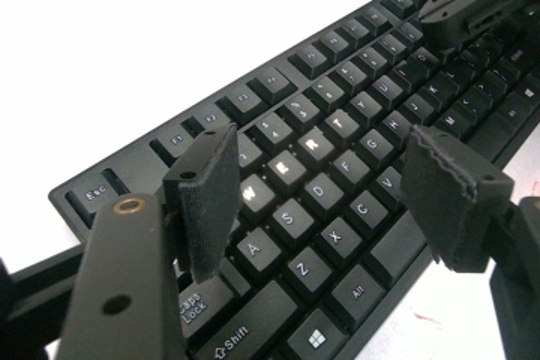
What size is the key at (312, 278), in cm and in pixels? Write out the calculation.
Actual size ~ 1.6 cm
Opposite edges: (293, 260), (323, 289)
Size in pixels = sqrt((323 - 293)**2 + (289 - 260)**2) = 42 px
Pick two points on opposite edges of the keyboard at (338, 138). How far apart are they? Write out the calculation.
Actual size ~ 13.0 cm
Opposite edges: (284, 53), (421, 271)
Size in pixels = sqrt((421 - 284)**2 + (271 - 53)**2) = 257 px
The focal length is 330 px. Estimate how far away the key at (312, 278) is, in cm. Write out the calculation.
Depth = focal length * actual size / size in pixels = 330 * 1.6 / 42 = 12.6 cm
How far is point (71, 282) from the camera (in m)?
0.067
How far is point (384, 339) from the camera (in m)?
0.138
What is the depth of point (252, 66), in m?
0.194
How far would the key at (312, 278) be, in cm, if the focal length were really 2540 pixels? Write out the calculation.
Depth = focal length * actual size / size in pixels = 2540 * 1.6 / 42 = 96.8 cm
